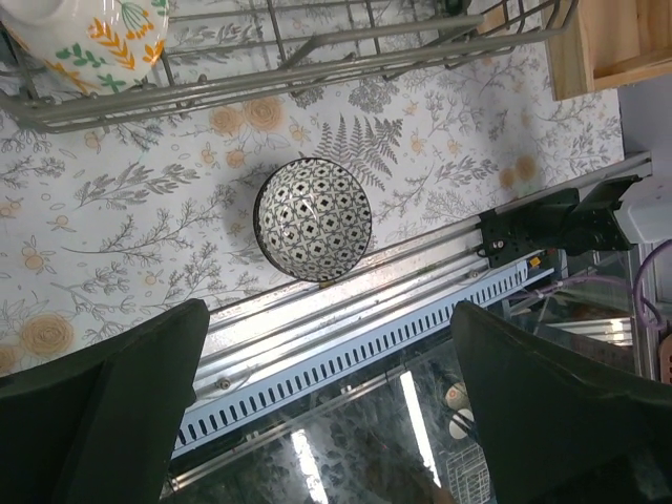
Of the surface at 235,240 and the floral bowl at 89,36, the camera is farther from the surface at 235,240.
From where the picture was taken, the surface at 446,124 is about 522 mm away.
From the viewpoint of this photo, the surface at 293,173 is 363 mm away.
The straight-line distance between the floral bowl at 89,36 and the surface at 591,98 is 686 mm.
The additional distance from the camera to the surface at 591,98, beyond the surface at 161,465, is 527 mm.
Straight-line distance, the surface at 548,281 to the surface at 446,124: 301 mm.
From the viewpoint of this photo, the surface at 243,210 is 421 mm away.
The Euclidean distance from the surface at 243,210 to the surface at 161,465 measures 330 mm.
